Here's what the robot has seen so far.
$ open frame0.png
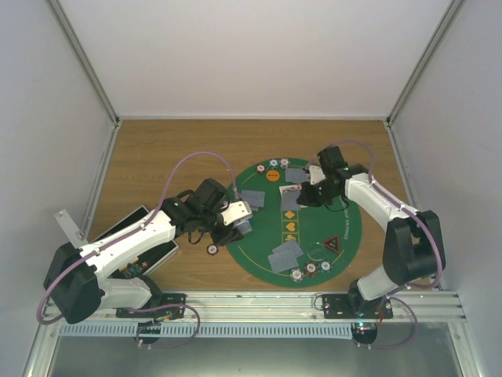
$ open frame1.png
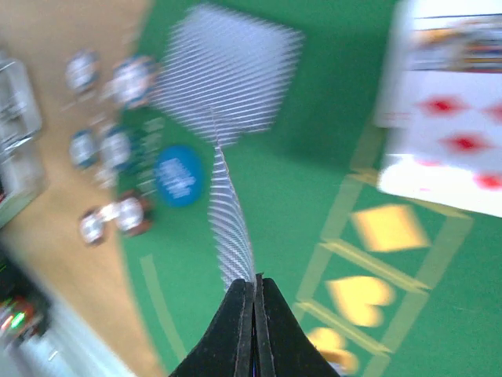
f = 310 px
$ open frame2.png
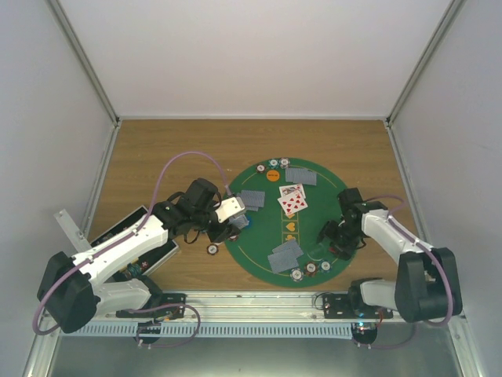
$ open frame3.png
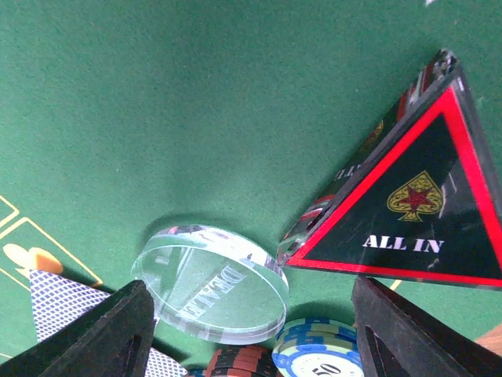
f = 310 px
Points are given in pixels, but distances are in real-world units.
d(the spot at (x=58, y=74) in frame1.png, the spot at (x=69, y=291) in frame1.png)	25 cm
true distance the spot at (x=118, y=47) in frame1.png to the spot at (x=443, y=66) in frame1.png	25 cm
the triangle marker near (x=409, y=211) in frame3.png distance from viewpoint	7 cm
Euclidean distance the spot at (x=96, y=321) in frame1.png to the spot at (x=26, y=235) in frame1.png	17 cm
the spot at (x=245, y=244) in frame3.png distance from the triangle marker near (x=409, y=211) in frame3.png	5 cm
